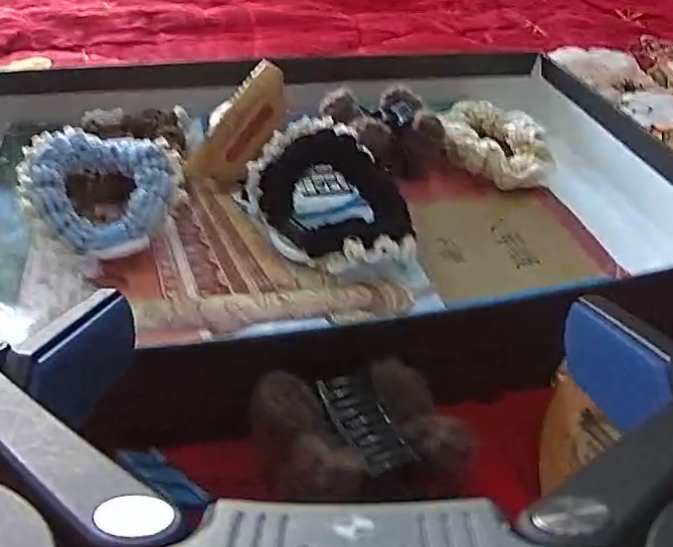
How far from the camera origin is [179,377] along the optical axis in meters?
0.209

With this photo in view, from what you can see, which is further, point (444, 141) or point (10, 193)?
point (444, 141)

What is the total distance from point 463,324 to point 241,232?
123 millimetres

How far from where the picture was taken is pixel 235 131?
32.3 centimetres

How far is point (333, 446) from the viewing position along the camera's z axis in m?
0.196

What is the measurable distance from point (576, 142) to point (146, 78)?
9.18 inches

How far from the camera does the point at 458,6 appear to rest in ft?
2.036

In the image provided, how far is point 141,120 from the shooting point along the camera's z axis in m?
0.350

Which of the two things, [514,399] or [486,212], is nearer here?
[514,399]

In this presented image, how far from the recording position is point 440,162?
1.193ft

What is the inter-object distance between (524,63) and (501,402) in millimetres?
250

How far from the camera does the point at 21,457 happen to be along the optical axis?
0.075 m

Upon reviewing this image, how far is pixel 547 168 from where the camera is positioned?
13.91 inches

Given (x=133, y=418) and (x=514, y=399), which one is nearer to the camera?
(x=133, y=418)

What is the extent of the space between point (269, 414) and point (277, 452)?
0.036 feet

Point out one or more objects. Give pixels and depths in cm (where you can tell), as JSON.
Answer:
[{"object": "wooden comb", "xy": [249, 121], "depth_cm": 32.4}, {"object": "black scrunchie", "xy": [330, 201]}, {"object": "black shallow box", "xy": [657, 292], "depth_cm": 24.4}, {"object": "blue scrunchie", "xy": [99, 186], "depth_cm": 30.6}, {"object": "cream scrunchie", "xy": [491, 136]}]

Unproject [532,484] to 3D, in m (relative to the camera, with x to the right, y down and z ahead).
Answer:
(0.059, 0.067, 0.219)

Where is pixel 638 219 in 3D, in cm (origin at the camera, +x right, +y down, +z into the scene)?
(14.2, -2.1, 33.4)
